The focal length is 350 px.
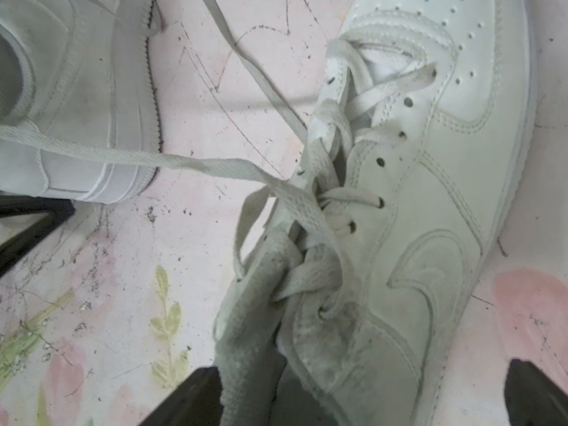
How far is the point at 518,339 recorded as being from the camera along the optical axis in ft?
0.503

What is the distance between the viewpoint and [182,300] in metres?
0.292

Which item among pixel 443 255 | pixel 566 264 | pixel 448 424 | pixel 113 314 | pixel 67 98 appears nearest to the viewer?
pixel 443 255

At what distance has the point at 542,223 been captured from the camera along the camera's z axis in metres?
0.147

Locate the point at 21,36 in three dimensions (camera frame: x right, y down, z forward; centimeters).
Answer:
(-15.9, -10.4, 25.0)

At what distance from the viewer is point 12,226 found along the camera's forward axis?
13.22 inches

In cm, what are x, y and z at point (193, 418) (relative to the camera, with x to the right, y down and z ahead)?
(-1.9, 4.4, 9.0)

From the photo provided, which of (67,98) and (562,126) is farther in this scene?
(67,98)

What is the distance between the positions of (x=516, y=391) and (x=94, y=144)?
0.935 ft

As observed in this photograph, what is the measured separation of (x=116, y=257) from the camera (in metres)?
0.342

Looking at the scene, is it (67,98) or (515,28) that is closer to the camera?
(515,28)

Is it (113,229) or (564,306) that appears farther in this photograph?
(113,229)

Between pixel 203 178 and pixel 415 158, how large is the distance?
0.636 ft

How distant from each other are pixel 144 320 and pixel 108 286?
5.5 centimetres

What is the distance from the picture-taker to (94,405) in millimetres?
348

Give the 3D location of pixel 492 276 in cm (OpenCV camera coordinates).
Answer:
(10.6, 3.1, 16.1)

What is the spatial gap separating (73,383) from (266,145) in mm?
276

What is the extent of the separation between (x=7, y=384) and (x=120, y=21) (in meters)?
0.357

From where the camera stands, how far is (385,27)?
0.145m

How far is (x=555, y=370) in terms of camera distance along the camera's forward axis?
0.471ft

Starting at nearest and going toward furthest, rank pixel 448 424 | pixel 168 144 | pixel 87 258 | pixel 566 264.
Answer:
pixel 566 264
pixel 448 424
pixel 168 144
pixel 87 258

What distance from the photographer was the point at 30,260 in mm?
425

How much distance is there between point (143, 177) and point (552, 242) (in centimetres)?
29.2
